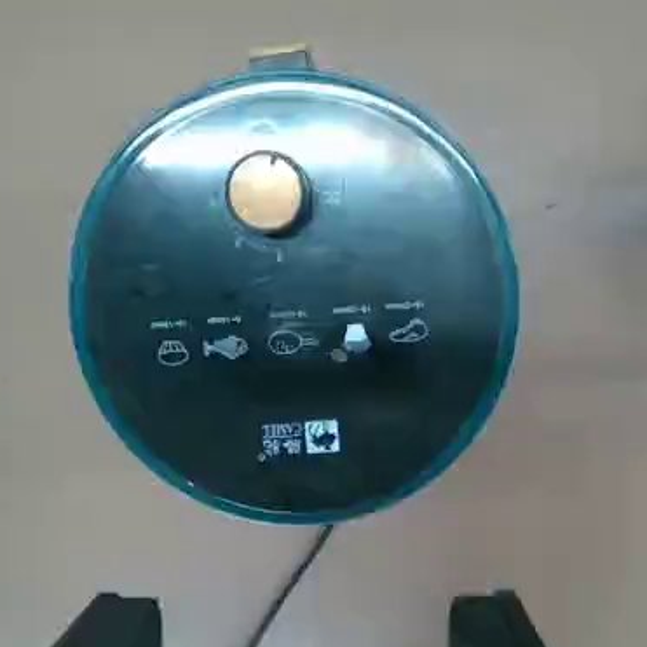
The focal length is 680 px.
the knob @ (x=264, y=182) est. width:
3.2 centimeters
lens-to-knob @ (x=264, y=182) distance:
28.0 centimeters
